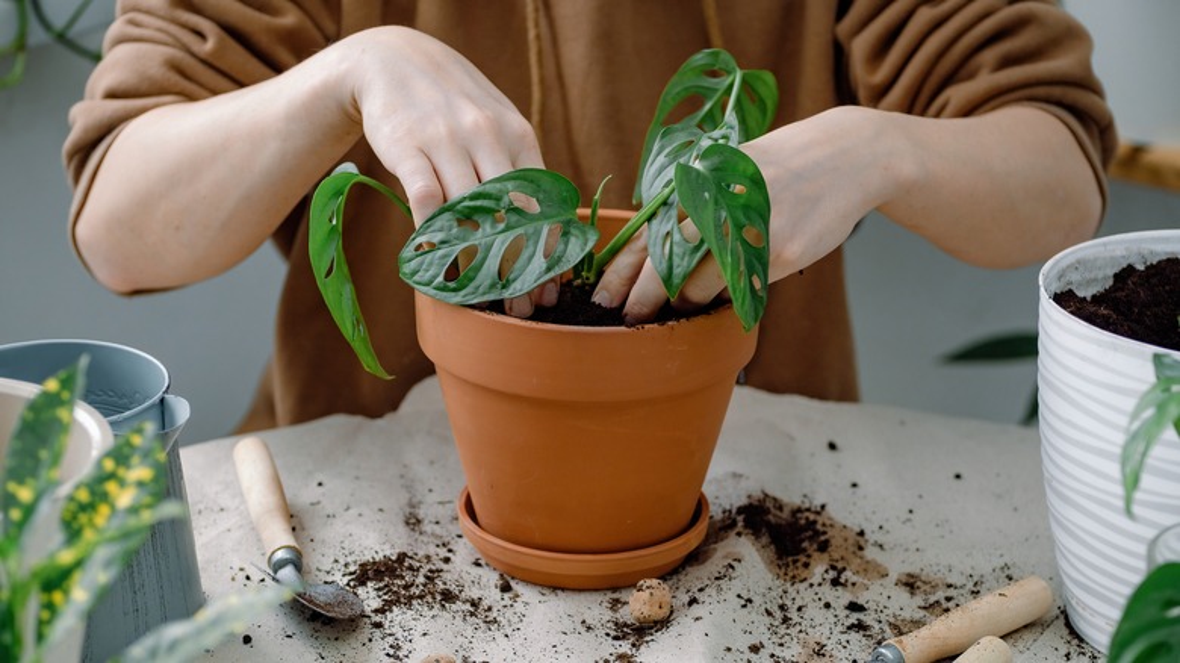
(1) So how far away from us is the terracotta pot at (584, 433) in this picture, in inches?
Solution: 39.1
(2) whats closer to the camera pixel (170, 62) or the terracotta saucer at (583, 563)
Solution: terracotta saucer at (583, 563)
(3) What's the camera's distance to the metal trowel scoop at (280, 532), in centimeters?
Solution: 105.5
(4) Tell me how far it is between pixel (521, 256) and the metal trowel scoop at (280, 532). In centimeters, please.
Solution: 22.8
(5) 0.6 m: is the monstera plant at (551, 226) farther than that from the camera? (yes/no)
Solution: Yes
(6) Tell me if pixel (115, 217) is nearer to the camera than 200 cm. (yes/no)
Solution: Yes
